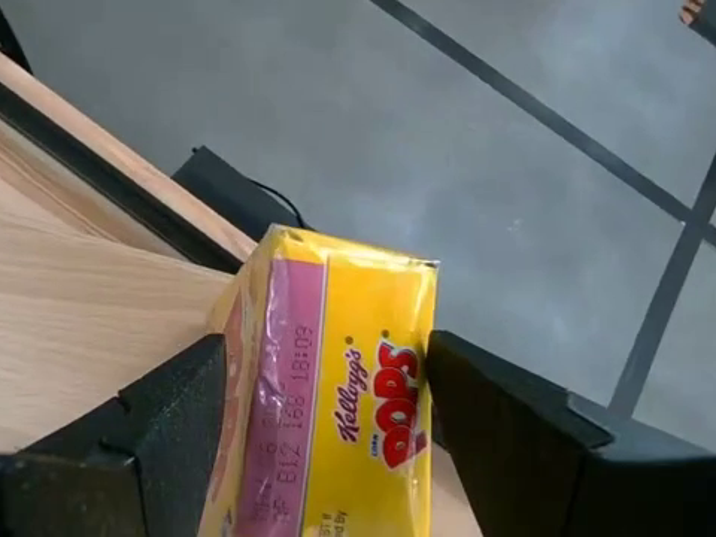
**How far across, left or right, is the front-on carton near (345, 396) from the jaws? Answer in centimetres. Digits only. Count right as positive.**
0.2

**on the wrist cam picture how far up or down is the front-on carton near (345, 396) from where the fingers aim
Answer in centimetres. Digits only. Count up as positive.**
-0.5

